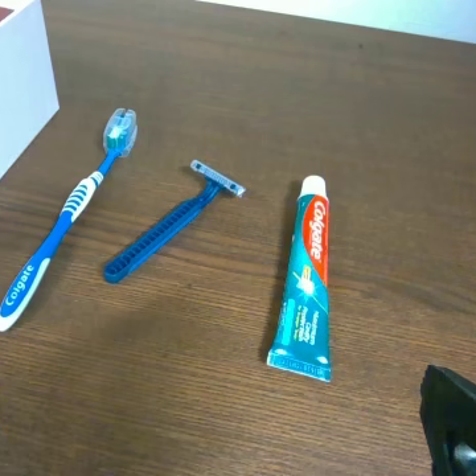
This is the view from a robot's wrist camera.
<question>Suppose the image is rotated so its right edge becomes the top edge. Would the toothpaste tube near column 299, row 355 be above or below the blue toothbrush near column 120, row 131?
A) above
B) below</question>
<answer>A)</answer>
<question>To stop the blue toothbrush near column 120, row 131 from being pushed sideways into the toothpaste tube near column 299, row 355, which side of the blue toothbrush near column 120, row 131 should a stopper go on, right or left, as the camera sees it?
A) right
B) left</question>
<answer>A)</answer>
